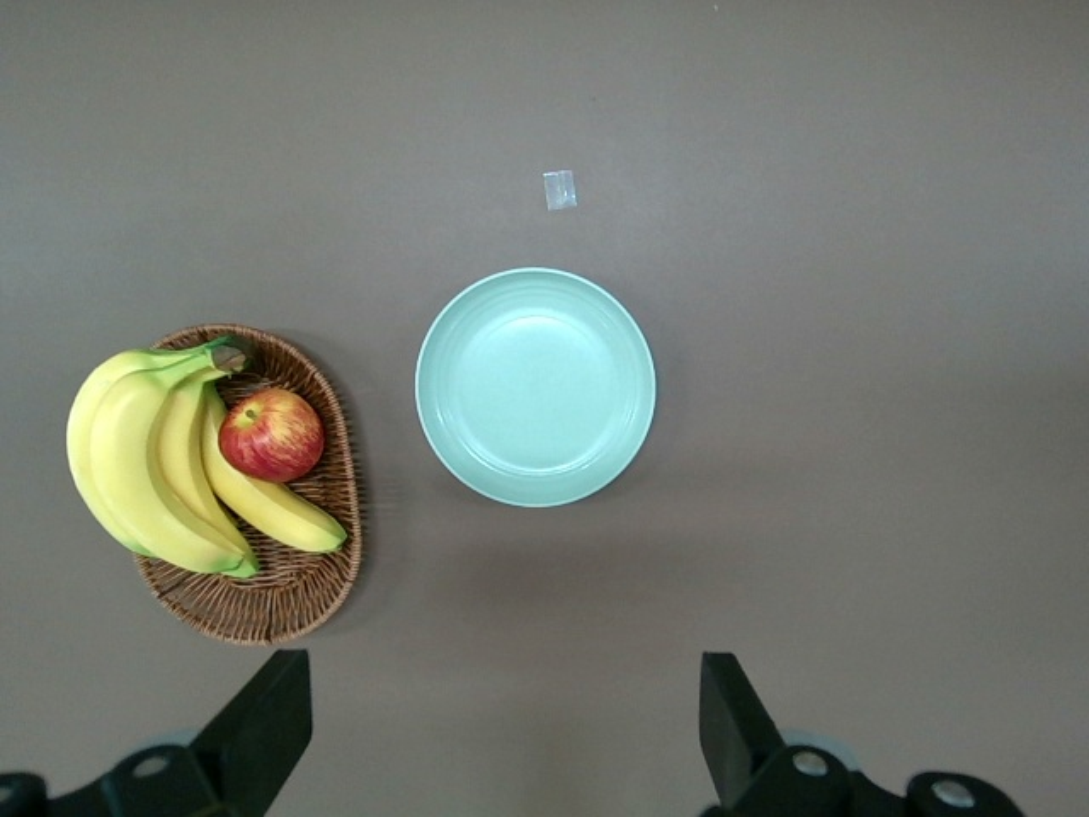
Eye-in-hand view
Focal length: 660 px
Query: Holding which one near the lens would let the robot see less of the scene, the red apple at (x=269, y=434) or the pale mint-green plate at (x=535, y=366)? Format: JSON
Result: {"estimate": "the pale mint-green plate"}
Query: Which horizontal direction in the camera image points from the small pale scrap at (x=562, y=196) toward the red apple at (x=269, y=434): right or left? Format: JSON
Result: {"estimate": "left"}
Query: Should a gripper that must stay clear of the red apple at (x=269, y=434) avoid moving left from the small pale scrap at (x=562, y=196), as seen by the camera? Format: JSON
Result: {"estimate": "yes"}
